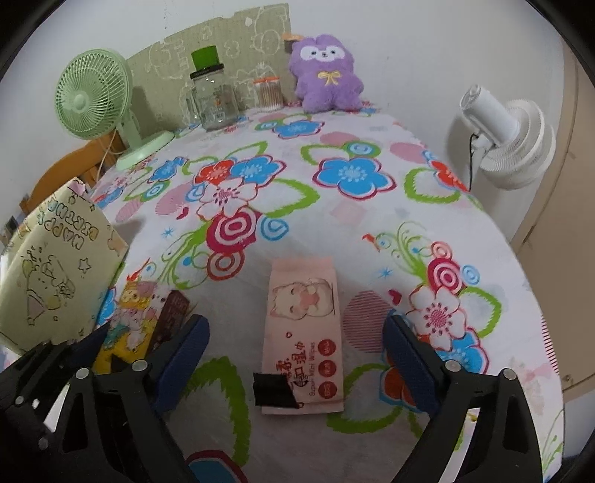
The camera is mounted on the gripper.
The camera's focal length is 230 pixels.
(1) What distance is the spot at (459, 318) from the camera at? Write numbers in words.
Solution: One hundred seven millimetres.
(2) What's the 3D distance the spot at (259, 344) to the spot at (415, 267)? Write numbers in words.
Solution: One hundred eight millimetres.
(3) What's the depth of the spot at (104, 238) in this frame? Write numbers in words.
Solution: One hundred fifty-seven millimetres.
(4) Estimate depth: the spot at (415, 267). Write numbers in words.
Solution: One hundred thirty-five millimetres.
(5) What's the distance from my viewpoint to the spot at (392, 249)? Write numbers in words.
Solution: One hundred forty-eight millimetres.
